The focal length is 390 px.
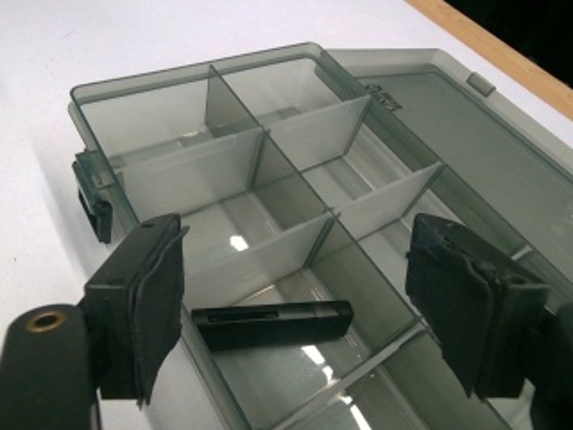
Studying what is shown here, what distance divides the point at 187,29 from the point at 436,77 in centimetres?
18.2

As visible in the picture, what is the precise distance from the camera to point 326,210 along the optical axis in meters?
0.14

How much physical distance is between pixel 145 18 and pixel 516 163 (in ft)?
0.88

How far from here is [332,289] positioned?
0.537ft

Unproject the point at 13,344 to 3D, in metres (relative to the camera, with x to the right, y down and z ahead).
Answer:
(-0.039, 0.019, 0.053)

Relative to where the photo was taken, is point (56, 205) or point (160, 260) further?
point (56, 205)

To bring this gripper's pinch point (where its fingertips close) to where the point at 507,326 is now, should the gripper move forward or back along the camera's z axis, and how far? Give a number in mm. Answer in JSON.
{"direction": "back", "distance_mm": 46}

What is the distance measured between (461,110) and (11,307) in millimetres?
284

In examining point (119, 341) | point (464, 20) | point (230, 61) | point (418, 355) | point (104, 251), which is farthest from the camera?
point (464, 20)

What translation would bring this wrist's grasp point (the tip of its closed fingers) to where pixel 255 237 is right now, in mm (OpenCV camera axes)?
(-17, 4, 67)

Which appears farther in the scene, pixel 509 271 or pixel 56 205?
pixel 56 205

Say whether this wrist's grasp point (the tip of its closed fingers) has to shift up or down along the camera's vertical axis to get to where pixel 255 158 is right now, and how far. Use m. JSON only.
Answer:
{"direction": "up", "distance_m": 0.032}

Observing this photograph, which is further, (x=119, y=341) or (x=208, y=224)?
(x=208, y=224)

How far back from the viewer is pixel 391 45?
1.053 feet

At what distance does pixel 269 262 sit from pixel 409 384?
0.07m

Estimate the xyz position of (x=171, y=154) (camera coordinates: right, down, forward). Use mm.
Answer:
(-43, -22, 142)

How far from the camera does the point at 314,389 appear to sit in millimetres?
146

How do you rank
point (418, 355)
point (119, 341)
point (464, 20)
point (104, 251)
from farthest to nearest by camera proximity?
point (464, 20) > point (104, 251) > point (418, 355) > point (119, 341)

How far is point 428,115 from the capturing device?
0.866 ft

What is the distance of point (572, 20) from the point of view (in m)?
1.54

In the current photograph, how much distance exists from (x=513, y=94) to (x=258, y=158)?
243mm

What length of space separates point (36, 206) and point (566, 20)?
1.86 meters

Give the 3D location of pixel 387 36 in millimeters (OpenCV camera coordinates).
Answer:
(84, -149, 329)

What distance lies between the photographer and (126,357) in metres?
0.06

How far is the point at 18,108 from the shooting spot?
19.3 cm

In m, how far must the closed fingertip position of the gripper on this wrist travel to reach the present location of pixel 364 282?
0.04

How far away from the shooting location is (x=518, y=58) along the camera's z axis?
0.40 metres
